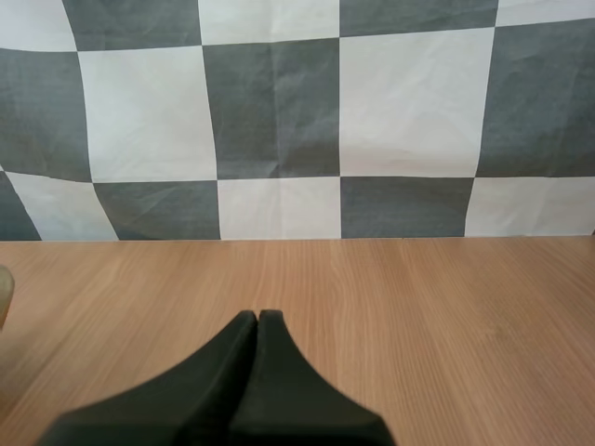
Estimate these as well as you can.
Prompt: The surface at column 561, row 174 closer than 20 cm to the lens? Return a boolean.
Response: False

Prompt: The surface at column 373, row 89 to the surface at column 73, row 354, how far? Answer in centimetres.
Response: I get 39.1 cm.

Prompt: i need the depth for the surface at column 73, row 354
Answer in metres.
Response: Somewhere near 0.304 m.

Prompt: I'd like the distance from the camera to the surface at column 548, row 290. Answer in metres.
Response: About 0.356 m.

